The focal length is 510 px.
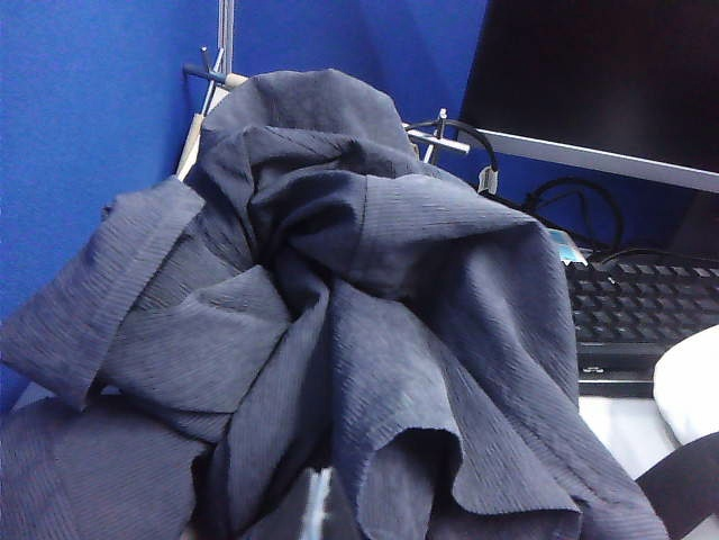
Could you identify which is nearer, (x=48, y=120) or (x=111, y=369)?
(x=111, y=369)

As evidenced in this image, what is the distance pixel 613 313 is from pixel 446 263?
240 mm

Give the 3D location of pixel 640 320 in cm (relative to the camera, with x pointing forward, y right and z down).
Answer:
(41.5, 22.0, 3.9)

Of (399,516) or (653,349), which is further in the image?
(653,349)

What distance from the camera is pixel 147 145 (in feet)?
1.241

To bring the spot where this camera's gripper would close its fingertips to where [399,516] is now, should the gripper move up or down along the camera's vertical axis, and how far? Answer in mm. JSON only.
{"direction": "down", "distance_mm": 43}

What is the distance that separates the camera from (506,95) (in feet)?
1.354

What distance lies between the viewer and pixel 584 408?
370mm

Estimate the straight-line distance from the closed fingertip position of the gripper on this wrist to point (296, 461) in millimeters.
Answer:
115

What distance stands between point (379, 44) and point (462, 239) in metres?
0.364

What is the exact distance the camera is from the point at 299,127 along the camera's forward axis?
11.63 inches

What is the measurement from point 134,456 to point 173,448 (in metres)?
0.014

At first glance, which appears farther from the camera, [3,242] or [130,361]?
[3,242]

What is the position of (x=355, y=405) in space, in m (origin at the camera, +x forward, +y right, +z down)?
(0.167, -0.004, 0.044)

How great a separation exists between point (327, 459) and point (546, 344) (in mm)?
107

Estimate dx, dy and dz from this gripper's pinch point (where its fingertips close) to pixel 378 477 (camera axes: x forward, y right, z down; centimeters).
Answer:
(7.3, 1.2, 3.0)

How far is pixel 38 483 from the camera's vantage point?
0.177 metres

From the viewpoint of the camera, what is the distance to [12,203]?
0.233 meters

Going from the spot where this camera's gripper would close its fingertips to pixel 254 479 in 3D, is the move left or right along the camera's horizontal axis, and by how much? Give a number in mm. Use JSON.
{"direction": "left", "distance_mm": 35}

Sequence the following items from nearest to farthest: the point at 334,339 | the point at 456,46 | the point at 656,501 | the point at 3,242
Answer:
the point at 334,339 < the point at 3,242 < the point at 656,501 < the point at 456,46

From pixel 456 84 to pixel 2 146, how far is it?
430mm

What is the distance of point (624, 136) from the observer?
1.382 ft

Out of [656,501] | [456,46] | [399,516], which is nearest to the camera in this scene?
[399,516]

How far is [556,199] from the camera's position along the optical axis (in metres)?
0.571

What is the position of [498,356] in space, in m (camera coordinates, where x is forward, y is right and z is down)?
(0.221, 0.056, 0.037)

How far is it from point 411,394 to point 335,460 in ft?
0.106

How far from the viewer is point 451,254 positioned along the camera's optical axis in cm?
24.1
